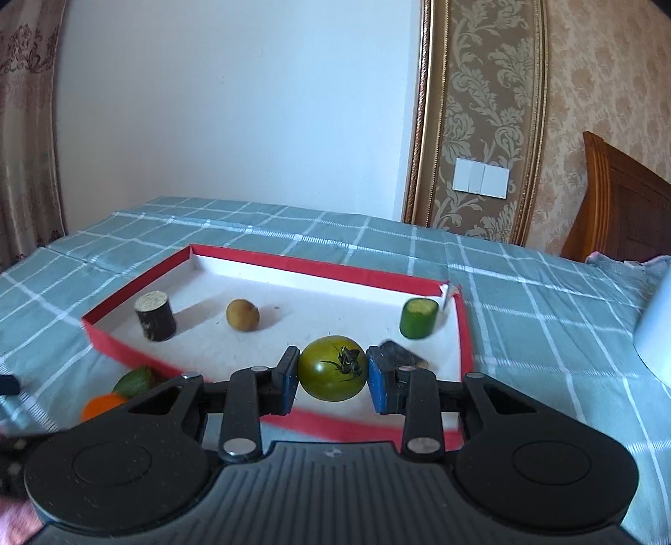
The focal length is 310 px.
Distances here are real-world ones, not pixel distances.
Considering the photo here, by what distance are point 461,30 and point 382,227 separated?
2.023 ft

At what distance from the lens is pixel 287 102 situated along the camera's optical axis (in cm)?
76.4

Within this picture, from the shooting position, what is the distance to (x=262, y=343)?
0.871 feet

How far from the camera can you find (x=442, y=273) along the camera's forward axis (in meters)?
0.424

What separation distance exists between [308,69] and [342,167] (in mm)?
304

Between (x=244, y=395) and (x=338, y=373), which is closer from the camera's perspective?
(x=244, y=395)

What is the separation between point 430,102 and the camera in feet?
2.210

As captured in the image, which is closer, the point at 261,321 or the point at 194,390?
the point at 194,390

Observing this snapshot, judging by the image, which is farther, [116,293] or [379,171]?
[379,171]

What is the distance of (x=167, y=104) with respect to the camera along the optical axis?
75.1 centimetres

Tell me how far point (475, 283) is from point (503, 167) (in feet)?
1.828

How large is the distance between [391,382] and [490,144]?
33.64 inches

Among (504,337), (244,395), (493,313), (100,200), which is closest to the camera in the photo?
(244,395)

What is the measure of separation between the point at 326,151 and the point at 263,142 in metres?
0.182

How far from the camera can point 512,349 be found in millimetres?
277

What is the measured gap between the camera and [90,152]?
30.95 inches

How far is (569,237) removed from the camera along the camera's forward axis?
2.836 ft

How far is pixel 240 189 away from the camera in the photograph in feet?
2.881

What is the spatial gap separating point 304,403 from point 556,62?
115.9 cm

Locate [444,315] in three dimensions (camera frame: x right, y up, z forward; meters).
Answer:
(0.117, -0.037, 0.312)

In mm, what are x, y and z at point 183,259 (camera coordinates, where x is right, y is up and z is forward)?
(-184, 25, 356)

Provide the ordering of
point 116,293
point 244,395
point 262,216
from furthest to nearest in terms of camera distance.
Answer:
1. point 262,216
2. point 116,293
3. point 244,395

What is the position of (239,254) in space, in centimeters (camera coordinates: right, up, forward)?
(-11.1, 3.0, 36.0)
